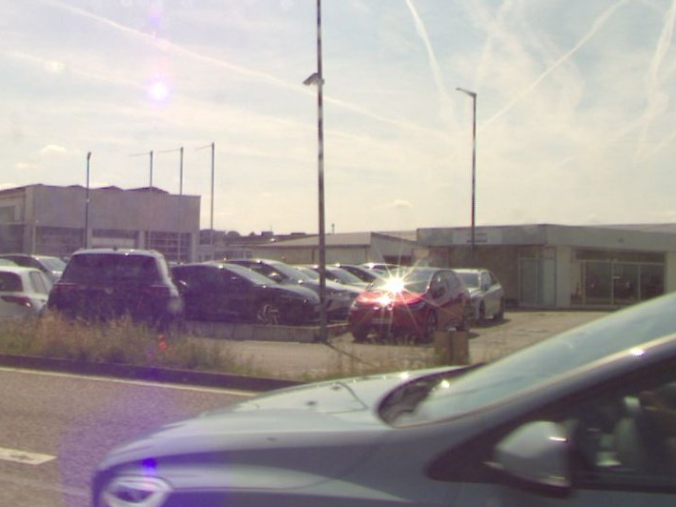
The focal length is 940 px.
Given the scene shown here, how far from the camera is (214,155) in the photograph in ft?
156

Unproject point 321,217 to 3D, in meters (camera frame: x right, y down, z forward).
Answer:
(-0.45, -0.77, 21.28)

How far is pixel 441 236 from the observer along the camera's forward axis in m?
45.4

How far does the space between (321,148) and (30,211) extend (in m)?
48.6

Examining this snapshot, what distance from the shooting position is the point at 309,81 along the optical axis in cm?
2165

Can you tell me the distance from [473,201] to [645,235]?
36.4 feet

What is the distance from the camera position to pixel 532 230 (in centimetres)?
4157

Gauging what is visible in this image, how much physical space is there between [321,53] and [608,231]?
82.8 ft

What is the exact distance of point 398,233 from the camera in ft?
169

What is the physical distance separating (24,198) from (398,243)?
101 ft

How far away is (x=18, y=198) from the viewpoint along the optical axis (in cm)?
6652

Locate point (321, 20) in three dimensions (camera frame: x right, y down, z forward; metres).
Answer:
(-0.45, -5.09, 21.46)

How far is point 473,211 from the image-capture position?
37.9 meters

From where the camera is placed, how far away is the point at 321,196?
21.3m

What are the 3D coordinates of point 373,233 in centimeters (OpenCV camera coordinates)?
(158, -100, 5021)

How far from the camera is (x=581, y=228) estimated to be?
139 feet
